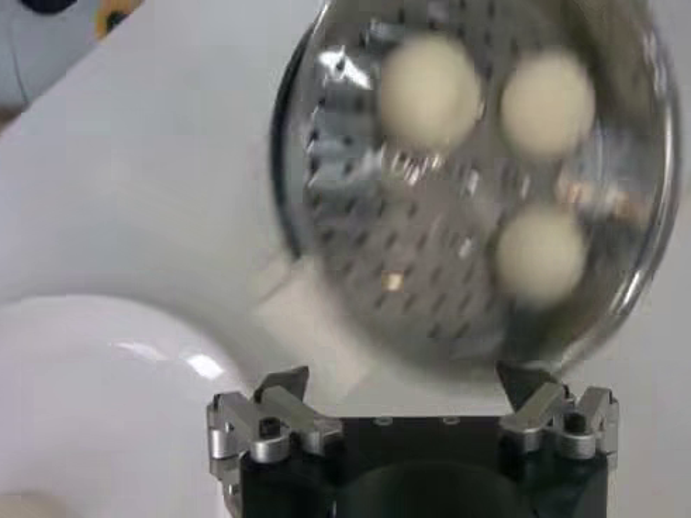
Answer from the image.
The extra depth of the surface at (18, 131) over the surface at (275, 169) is 11 centimeters.
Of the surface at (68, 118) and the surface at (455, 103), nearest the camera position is the surface at (455, 103).
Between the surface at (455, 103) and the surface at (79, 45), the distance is 81 centimeters.
